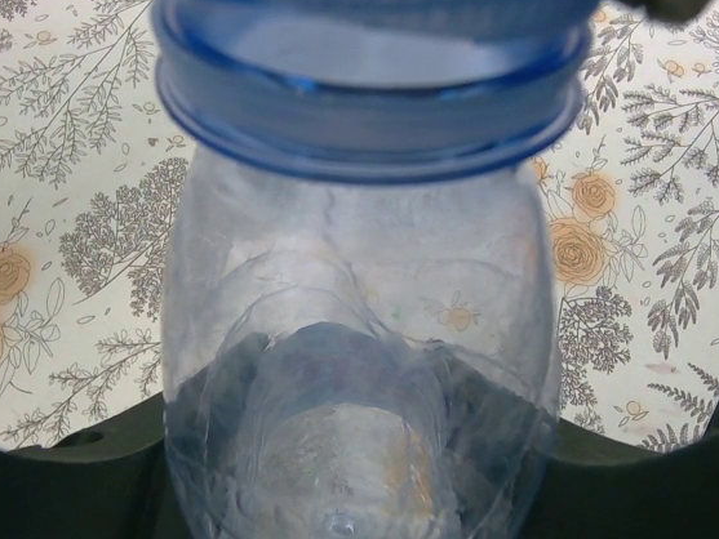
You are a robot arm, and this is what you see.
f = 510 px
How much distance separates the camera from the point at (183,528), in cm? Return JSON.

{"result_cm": 7.3}

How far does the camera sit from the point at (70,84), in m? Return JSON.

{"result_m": 0.297}

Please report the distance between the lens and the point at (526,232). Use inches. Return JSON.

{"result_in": 11.7}

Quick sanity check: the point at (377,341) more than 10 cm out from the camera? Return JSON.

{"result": true}

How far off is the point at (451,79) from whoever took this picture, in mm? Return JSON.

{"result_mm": 333}

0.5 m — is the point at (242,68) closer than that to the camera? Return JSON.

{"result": true}

